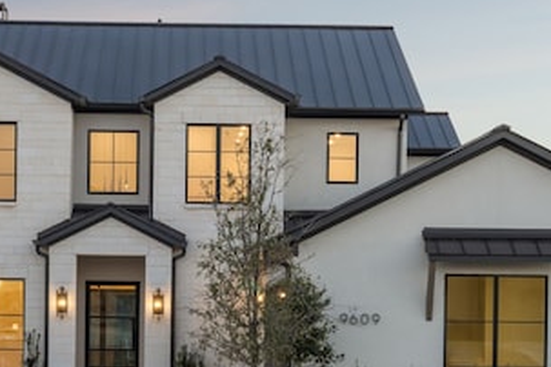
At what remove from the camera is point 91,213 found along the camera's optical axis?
25367 mm

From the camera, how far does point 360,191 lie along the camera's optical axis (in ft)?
91.3

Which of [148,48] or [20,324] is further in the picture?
[148,48]

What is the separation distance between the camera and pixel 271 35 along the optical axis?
31.2 meters

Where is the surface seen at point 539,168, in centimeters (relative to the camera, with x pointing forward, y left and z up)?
(2158, -507, 29)

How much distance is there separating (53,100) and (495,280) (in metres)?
11.3

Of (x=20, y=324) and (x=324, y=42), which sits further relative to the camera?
(x=324, y=42)

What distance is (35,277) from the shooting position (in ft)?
84.5

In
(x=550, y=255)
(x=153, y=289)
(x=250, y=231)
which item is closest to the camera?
(x=250, y=231)

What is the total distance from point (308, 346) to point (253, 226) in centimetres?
453

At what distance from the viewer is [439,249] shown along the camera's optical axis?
68.3ft

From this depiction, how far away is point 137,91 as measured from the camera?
92.3ft

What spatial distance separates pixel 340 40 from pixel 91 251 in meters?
10.3

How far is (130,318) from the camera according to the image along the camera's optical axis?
26.6 metres

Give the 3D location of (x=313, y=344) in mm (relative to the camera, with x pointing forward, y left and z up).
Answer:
(20038, -692, -2944)

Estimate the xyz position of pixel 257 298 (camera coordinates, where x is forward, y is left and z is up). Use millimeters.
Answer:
(16032, 270, -1695)

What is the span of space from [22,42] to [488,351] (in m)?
15.9

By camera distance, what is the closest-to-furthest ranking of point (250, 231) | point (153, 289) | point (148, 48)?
point (250, 231) → point (153, 289) → point (148, 48)

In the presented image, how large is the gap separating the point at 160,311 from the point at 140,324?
1.33 metres

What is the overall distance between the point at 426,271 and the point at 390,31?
12103mm

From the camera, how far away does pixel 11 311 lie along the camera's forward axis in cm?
2565

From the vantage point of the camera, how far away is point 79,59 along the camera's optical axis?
29.4 meters

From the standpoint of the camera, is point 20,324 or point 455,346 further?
point 20,324
